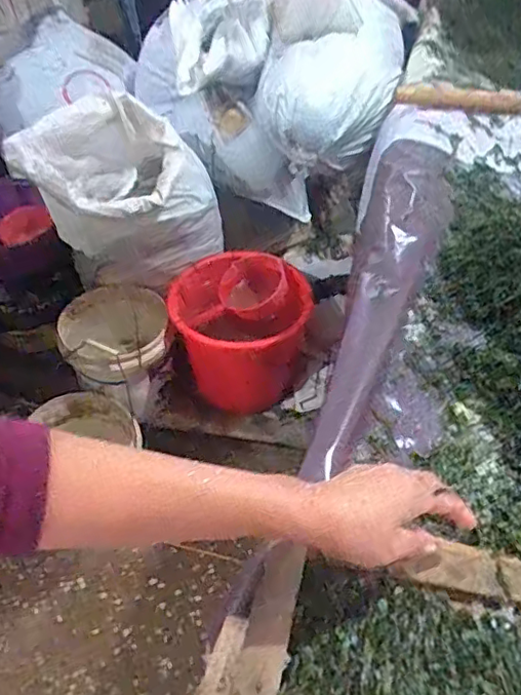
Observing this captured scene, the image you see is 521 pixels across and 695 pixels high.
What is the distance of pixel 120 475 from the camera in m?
0.374

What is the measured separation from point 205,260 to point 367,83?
1.870 feet

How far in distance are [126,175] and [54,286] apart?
1.104 feet

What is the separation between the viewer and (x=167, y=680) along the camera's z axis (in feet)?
4.191

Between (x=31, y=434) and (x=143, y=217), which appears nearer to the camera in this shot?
(x=31, y=434)

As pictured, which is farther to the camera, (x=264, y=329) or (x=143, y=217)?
(x=264, y=329)

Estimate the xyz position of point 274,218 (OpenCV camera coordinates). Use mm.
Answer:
(39, -357, 1713)

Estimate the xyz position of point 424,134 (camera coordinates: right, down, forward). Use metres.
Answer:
(0.325, -0.420, 1.235)

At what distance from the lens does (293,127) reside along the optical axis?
1.495 metres

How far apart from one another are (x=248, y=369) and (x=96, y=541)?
45.20 inches

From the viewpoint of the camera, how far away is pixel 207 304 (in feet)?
5.122

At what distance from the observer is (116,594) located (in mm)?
1417

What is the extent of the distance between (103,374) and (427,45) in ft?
3.865

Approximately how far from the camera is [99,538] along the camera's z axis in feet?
1.255

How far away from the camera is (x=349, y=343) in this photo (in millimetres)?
820

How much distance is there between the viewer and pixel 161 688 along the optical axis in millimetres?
1267

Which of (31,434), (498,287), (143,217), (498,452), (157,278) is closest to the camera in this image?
(31,434)

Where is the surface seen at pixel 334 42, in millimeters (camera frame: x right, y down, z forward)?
(172, -702, 1454)

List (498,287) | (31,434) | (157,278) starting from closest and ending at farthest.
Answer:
(31,434)
(498,287)
(157,278)

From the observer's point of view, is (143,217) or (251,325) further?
(251,325)

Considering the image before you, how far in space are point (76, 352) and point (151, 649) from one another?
0.699 metres

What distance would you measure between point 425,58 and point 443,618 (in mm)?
1488

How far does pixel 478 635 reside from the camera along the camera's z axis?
45.0cm
